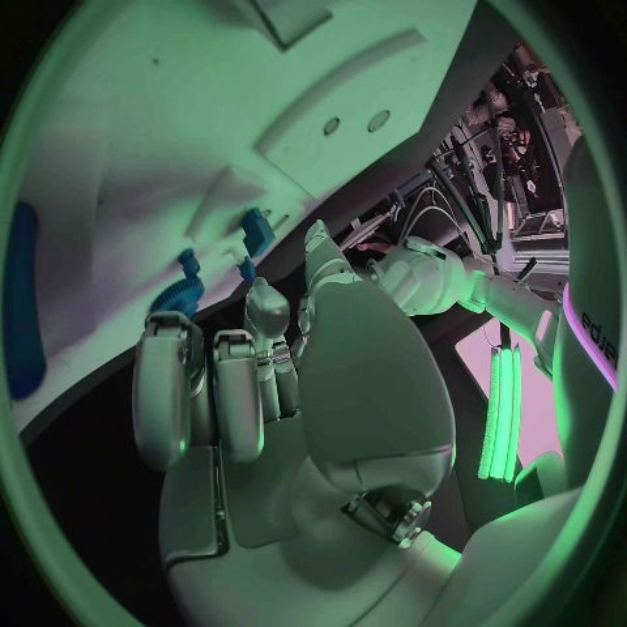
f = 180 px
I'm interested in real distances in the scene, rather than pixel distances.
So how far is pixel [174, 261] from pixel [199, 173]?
Roughly 6.9 centimetres

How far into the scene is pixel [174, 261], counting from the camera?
Roughly 11.0 centimetres

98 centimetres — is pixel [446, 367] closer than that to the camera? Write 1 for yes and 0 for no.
0

